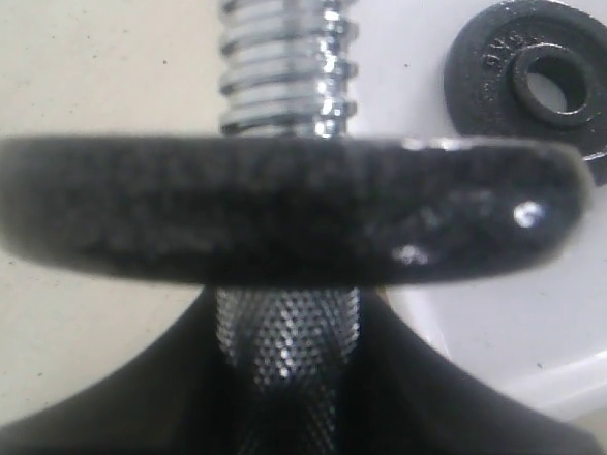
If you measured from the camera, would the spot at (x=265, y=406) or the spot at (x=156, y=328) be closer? spot at (x=265, y=406)
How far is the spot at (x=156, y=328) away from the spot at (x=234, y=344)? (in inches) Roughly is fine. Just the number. 5
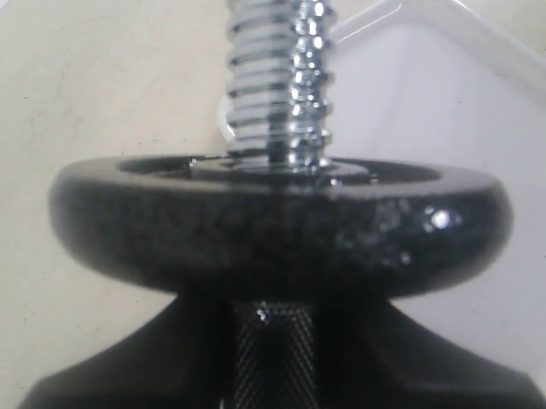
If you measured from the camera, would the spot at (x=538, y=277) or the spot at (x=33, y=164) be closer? spot at (x=538, y=277)
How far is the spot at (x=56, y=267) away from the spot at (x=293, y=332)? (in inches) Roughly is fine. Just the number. 10
